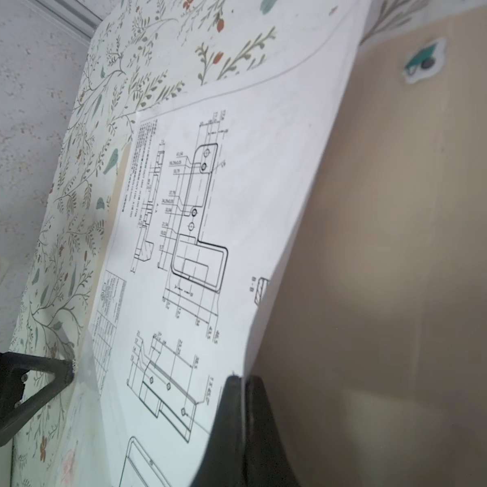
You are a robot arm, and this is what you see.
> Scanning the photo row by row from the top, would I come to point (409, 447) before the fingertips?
no
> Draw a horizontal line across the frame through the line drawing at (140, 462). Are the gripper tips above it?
yes
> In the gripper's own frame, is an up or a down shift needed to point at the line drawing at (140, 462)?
down
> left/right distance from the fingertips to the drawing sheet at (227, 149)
left: 0.7 cm
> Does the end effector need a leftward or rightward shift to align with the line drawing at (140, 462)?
left
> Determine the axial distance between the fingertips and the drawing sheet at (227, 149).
8.4 cm
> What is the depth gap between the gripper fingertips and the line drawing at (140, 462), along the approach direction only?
1.4 cm
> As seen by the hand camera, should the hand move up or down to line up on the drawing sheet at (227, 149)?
up
